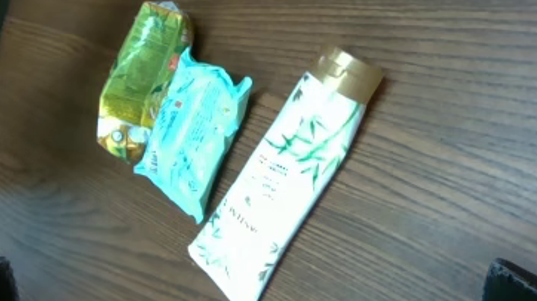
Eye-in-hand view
Please estimate the fingertips' distance from the white tube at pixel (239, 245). [cm] Round it.

28 centimetres.

Identify whether the gold cap is left or right of the gripper in the image.

Right.

How much does the wrist need to advance for the fingertips to be even with the teal packet in cm? Round it.

29 centimetres.

